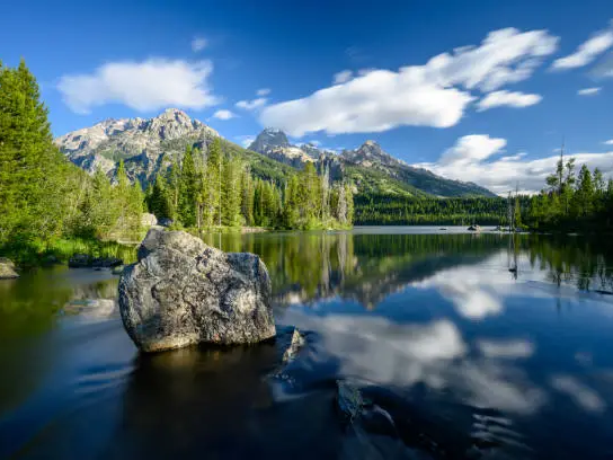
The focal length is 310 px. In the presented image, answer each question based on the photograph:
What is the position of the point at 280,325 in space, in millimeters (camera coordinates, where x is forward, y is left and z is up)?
(11821, 981, -3638)

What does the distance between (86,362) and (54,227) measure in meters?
30.9

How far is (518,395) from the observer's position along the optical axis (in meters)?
6.87

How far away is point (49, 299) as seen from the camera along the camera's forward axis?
51.8ft

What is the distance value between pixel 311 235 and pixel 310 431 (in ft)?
235

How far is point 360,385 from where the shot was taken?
736 cm

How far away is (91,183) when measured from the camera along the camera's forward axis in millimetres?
77355

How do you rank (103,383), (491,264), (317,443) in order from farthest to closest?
(491,264)
(103,383)
(317,443)

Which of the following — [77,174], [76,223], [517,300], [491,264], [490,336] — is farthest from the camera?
[77,174]

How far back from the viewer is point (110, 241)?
39.2 metres

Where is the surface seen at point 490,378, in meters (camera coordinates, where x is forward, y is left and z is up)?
(7.64, -4.70, -3.78)

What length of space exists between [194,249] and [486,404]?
9.60m

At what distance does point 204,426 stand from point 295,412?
1.78 meters

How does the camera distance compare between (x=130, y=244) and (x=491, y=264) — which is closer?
(x=491, y=264)

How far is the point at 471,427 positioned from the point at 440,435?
0.73 metres

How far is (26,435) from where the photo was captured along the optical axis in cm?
595

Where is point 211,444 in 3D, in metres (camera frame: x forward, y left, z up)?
(5.53, 1.67, -3.79)

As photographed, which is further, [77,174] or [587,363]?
[77,174]

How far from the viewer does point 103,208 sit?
40.9 meters

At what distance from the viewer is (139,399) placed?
706 cm

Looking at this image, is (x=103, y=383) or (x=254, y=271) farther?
(x=254, y=271)

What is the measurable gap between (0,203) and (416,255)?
125 ft

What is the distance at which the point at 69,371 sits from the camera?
338 inches
